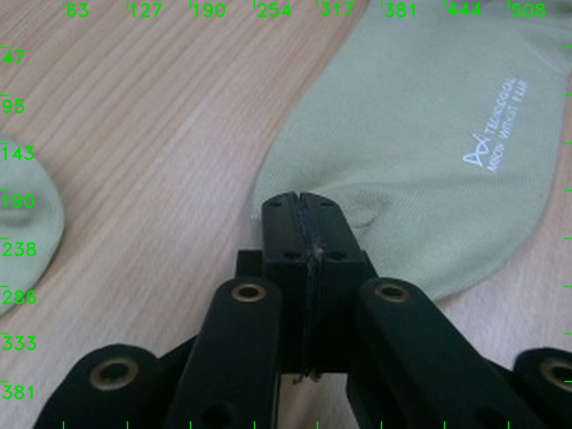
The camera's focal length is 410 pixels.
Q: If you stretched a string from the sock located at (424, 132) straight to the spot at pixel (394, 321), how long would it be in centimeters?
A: Straight line: 8.5 centimetres.
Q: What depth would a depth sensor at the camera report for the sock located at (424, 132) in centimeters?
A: Roughly 13.3 centimetres from the viewpoint.
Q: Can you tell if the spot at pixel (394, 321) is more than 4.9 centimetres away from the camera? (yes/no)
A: Yes
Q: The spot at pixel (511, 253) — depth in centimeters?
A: It's roughly 11.5 centimetres from the lens.
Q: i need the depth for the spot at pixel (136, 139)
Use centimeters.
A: Depth: 13.4 centimetres.
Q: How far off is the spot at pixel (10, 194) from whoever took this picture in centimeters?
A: It's 10.7 centimetres away.
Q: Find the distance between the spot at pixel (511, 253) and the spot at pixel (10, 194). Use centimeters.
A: Around 13.8 centimetres, point to point.
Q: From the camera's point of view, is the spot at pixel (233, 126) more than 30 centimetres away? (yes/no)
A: No
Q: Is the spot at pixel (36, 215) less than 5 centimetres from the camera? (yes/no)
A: No
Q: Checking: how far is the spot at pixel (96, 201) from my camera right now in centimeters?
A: Approximately 12.1 centimetres.
